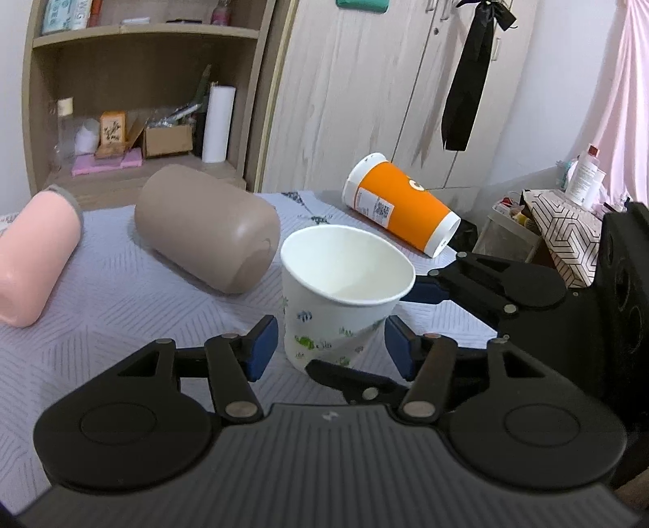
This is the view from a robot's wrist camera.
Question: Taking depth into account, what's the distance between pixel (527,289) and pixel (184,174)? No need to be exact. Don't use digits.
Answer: Two hundred forty-nine millimetres

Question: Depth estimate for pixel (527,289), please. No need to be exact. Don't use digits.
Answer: One hundred forty-six millimetres

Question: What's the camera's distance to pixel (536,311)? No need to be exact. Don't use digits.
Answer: One hundred thirty-four millimetres

